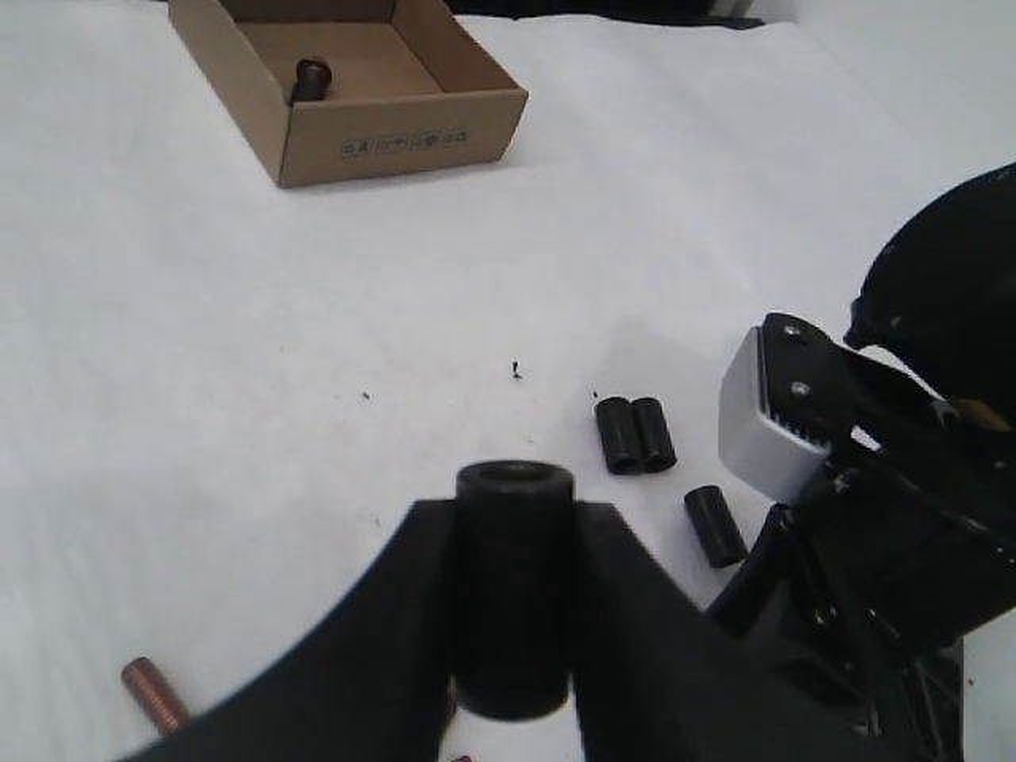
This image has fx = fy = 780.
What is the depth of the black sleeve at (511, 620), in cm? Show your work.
Physical span ≈ 3.5 cm
Opposite edges: (510, 721), (515, 461)
Span in the image = √((515 − 510)² + (721 − 461)²) = 260 px
Depth = focal length × physical span ÷ span in the image = 780 × 3.5 ÷ 260 = 10.5 cm
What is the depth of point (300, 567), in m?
0.280
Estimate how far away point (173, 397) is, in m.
0.304
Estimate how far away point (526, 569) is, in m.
0.106
